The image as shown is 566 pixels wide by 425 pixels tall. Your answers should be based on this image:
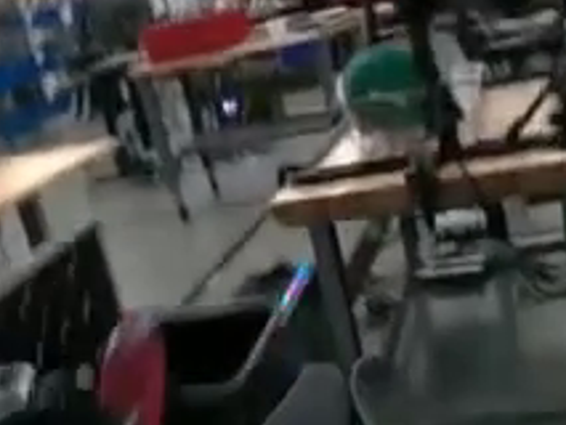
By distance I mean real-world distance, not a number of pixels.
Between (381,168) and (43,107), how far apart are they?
9.885 ft

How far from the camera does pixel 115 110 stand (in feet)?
15.630

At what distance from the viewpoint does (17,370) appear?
37.2cm

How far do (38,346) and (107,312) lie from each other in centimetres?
6.8

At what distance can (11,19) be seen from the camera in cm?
446.4

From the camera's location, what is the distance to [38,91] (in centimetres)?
453.3

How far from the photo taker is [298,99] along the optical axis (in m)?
4.948

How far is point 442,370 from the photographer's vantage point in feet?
8.573

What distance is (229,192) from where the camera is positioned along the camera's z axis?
4.743m

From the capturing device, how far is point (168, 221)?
4.543 metres

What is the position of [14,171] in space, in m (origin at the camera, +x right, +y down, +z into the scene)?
(-1.097, -0.165, 3.520)

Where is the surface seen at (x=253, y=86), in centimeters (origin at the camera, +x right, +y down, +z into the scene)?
(-16.6, -70.3, 489.5)

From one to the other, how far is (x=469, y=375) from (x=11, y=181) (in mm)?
1882

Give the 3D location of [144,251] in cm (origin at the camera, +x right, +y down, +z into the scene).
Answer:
(-66.8, 19.0, 415.6)

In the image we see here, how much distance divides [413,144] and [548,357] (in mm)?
943

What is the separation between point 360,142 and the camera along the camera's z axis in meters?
2.220
